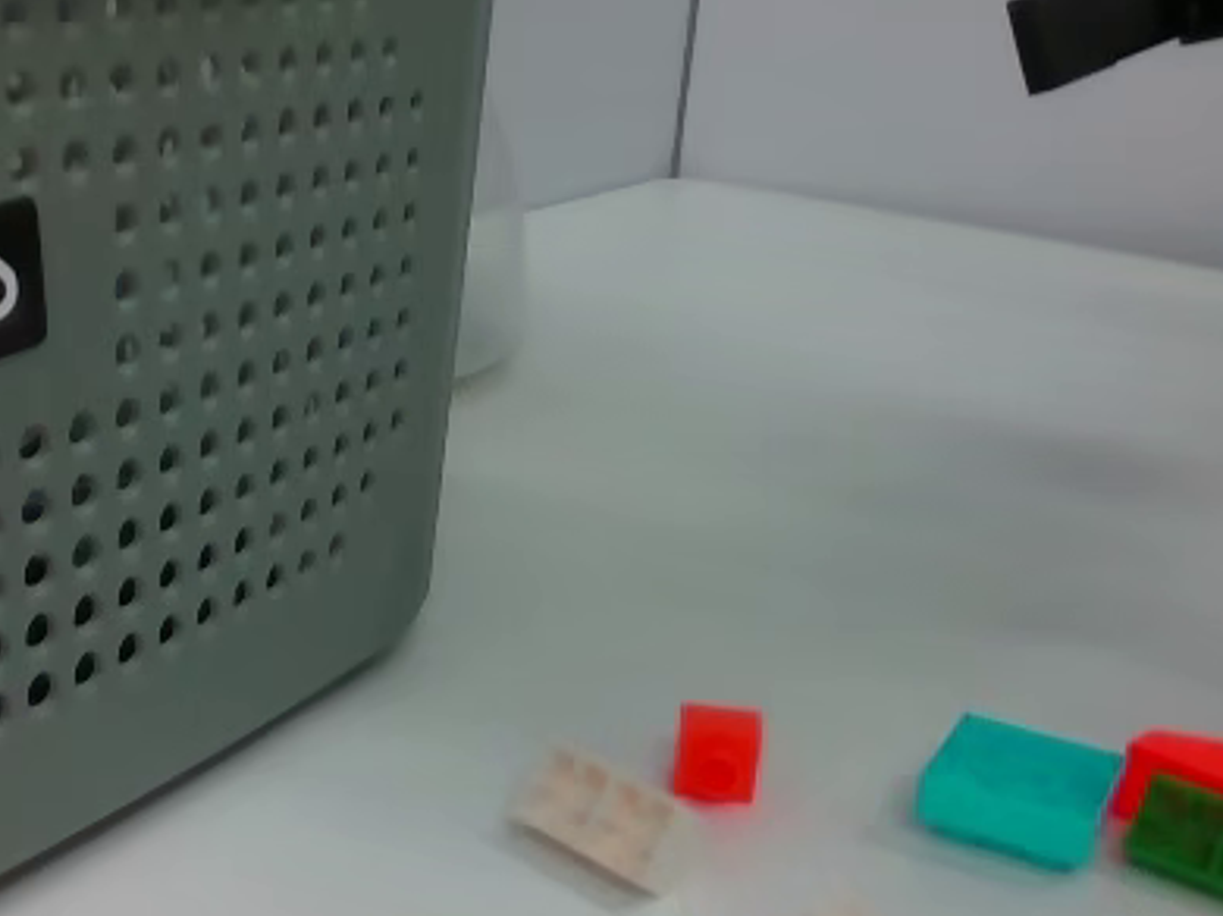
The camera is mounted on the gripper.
How long is the pale block at (622, 826) please?
[A] 0.067 m
[B] 0.015 m
[C] 0.007 m
[D] 0.032 m
[D]
open gripper how much for the red block at (719, 738) (m)?
0.015 m.
From where this photo was taken, how far away is the red block at (719, 738)?
[A] 0.630 m
[B] 0.360 m
[B]
the pale block at (622, 826) how wide
[A] 0.017 m
[B] 0.063 m
[C] 0.032 m
[A]
